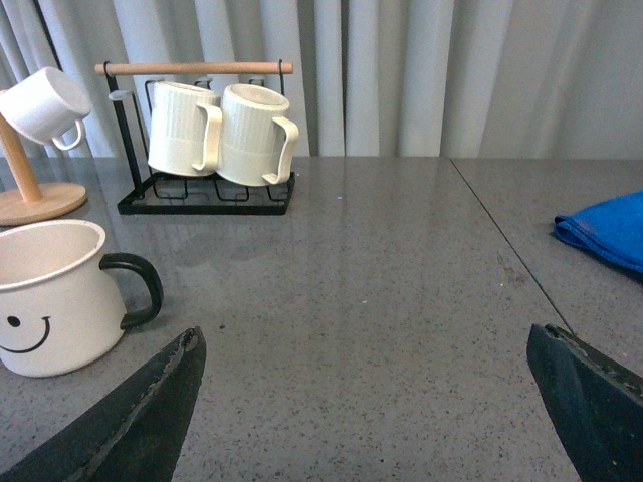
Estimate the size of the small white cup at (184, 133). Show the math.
True span ≈ 10.4 cm
Edges: (180, 175), (189, 85)
Span in the image = √((189 - 180)² + (175 - 85)²) = 90 px
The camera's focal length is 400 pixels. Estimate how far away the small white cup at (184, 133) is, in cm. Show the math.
Distance = focal length × true span / span in the image = 400 × 10.4 / 90 = 46.2 cm
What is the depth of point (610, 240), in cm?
41.9
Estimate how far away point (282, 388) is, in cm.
28.2
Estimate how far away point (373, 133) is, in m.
0.732
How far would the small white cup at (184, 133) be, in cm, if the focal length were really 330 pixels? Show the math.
Distance = focal length × true span / span in the image = 330 × 10.4 / 90 = 38.1 cm
